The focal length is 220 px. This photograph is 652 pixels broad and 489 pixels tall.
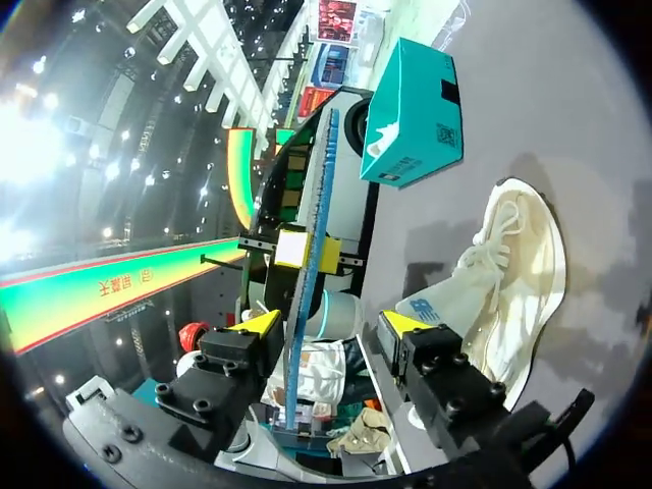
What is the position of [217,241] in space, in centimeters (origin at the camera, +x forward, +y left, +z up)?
(658.0, 379.8, -25.3)

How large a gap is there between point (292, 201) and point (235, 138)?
5028 mm

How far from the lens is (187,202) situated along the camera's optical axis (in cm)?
547.9

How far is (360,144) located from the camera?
259.2 centimetres

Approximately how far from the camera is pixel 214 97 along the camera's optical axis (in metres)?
4.993

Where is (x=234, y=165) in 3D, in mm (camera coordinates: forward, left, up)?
(6149, 3033, 2185)

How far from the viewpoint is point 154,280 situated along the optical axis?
441.8cm

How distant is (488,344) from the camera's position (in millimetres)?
126

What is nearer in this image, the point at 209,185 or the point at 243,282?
the point at 243,282

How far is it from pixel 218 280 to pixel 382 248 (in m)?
6.786

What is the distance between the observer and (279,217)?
8.911ft

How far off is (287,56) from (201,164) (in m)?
5.226

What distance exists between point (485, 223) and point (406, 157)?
261 mm

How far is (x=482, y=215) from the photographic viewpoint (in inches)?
10.86

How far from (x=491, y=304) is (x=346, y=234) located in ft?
8.085

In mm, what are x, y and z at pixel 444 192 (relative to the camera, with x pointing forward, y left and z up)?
(402, -239, 89)

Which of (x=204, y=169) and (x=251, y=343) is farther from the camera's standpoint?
(x=204, y=169)

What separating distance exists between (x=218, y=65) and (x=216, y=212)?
190.70 inches

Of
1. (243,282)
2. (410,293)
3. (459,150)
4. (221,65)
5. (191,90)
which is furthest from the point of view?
(221,65)

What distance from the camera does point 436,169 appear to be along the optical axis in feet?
1.428

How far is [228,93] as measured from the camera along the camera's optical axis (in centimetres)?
543.7

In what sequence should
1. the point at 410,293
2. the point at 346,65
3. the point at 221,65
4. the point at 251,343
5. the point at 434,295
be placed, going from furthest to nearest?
the point at 346,65 > the point at 221,65 > the point at 410,293 > the point at 434,295 > the point at 251,343

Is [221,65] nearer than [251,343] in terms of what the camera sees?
No
